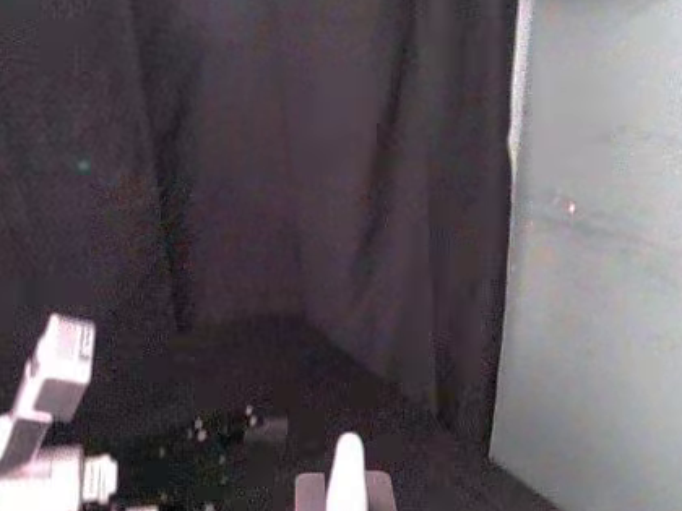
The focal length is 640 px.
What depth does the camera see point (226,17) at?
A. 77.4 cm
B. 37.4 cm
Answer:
A
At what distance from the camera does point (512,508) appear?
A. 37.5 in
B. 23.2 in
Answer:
B
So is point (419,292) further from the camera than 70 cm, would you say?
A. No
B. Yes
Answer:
B
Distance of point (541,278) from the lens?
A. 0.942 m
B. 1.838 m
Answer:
A
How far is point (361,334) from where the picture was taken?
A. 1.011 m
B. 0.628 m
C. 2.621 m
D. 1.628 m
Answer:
A
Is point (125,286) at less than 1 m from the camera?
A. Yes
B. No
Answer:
A
